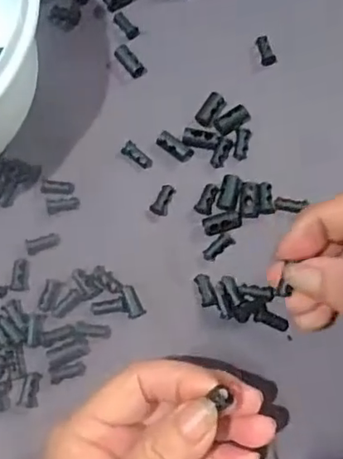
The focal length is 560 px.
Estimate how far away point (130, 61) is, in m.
0.315
